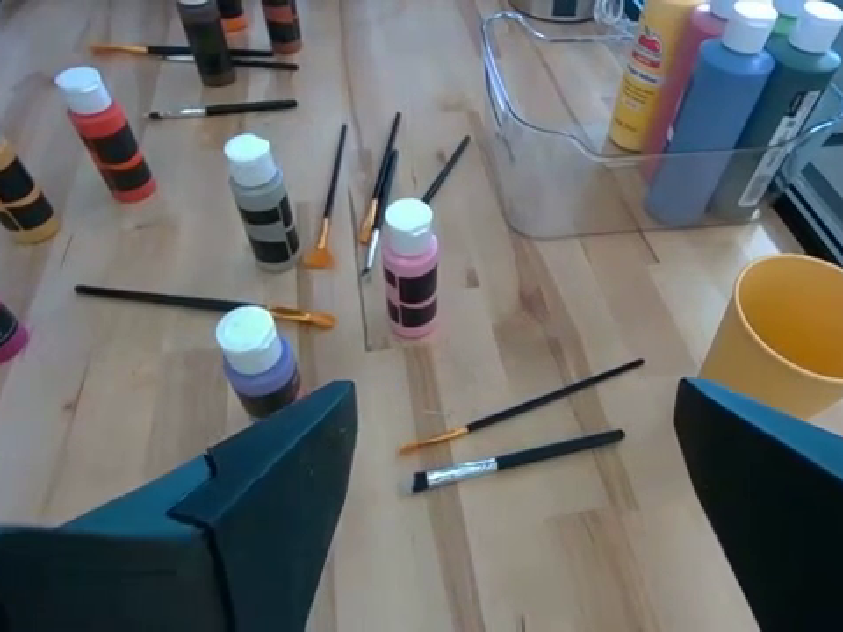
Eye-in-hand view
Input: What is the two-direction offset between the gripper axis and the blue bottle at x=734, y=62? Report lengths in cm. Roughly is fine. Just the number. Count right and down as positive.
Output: (+16, -8)
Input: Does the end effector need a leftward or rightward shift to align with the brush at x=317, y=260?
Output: left
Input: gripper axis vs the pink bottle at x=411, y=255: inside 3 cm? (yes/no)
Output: no
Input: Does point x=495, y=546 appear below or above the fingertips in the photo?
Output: below
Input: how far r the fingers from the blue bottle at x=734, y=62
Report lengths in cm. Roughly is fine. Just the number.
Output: 35
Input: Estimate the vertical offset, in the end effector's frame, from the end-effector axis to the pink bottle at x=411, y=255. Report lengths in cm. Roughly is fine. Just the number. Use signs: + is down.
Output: +3
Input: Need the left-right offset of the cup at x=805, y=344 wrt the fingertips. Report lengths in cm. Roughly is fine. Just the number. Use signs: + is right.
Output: +18
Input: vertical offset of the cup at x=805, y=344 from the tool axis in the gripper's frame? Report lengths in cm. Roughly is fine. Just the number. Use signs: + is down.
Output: +8
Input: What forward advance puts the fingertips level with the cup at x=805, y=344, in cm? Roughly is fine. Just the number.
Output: 21
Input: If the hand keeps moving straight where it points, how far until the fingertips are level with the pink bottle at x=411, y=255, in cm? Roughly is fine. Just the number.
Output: 22
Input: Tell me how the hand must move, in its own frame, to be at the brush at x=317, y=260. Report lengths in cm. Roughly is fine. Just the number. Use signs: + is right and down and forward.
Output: (-13, +6, +31)
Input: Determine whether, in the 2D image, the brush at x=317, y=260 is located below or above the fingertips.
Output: above
